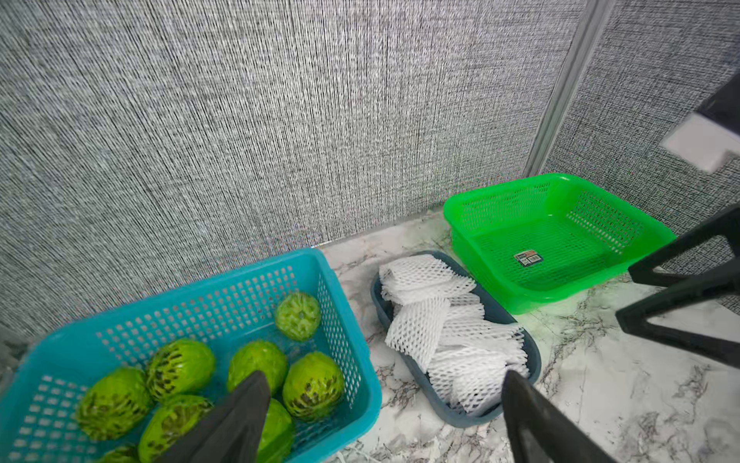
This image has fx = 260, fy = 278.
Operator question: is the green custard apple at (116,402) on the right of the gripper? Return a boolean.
False
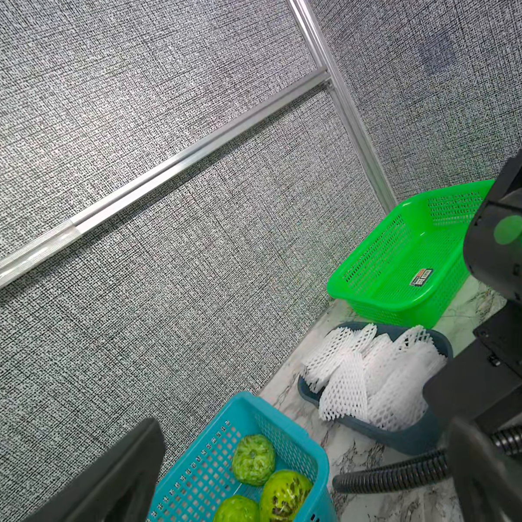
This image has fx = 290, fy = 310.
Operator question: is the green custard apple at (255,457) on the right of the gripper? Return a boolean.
False
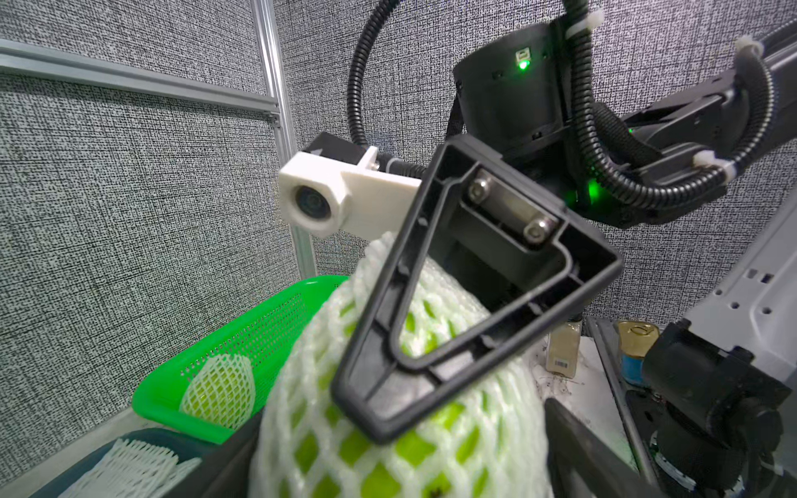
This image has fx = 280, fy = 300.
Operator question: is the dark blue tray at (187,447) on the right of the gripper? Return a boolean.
False
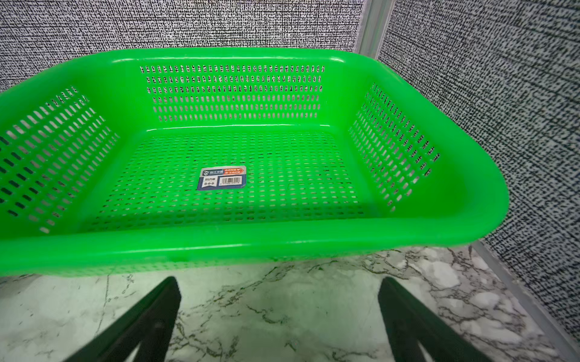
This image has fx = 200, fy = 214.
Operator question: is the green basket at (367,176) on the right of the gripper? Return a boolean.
True
